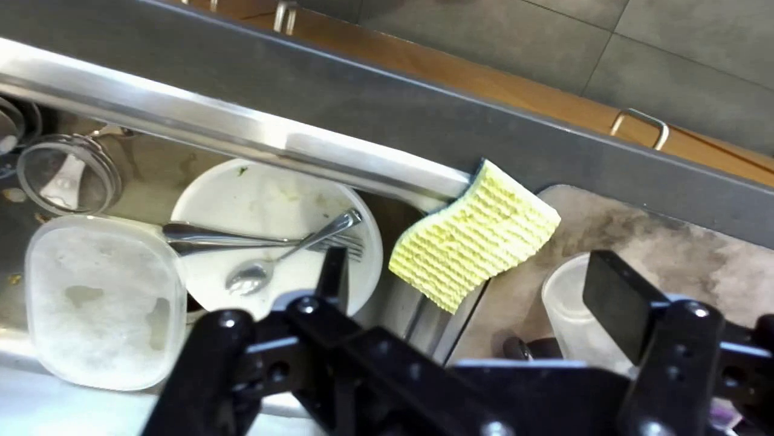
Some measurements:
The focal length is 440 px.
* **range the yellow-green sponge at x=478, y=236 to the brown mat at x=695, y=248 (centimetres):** 17.8
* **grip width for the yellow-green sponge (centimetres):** 6.5
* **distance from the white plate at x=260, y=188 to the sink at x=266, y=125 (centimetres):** 16.0
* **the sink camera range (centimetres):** 28.9
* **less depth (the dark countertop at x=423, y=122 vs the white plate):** dark countertop
